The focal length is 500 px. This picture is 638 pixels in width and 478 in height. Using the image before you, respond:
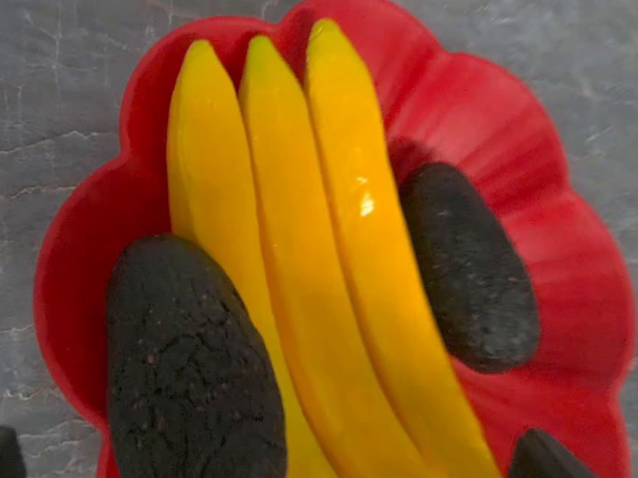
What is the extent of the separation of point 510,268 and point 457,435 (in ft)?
0.233

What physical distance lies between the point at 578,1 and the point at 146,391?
1.285ft

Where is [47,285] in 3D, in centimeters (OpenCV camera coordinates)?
(-9.0, 1.4, 15.8)

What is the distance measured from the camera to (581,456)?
0.787 feet

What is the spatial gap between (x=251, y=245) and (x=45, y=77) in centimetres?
12.5

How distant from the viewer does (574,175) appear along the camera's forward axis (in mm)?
336

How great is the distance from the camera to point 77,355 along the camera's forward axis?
0.528ft

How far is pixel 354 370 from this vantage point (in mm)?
211

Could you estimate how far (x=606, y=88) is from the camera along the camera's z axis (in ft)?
1.201

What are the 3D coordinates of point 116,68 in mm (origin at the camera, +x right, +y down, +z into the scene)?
(-100, -79, 229)

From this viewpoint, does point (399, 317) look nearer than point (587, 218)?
Yes

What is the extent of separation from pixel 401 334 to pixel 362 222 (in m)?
0.046

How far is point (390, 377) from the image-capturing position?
0.712ft

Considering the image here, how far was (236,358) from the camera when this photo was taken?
0.148 meters

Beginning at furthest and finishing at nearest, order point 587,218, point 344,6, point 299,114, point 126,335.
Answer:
point 587,218
point 344,6
point 299,114
point 126,335

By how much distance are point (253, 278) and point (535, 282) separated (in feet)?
0.495

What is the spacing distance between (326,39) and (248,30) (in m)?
0.034

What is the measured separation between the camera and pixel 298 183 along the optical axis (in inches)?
8.17

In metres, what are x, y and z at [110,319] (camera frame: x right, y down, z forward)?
(-0.068, 0.024, 0.158)

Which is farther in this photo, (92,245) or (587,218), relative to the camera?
(587,218)

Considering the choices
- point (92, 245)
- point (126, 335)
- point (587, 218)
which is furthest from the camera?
point (587, 218)

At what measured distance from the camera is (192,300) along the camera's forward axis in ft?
0.502
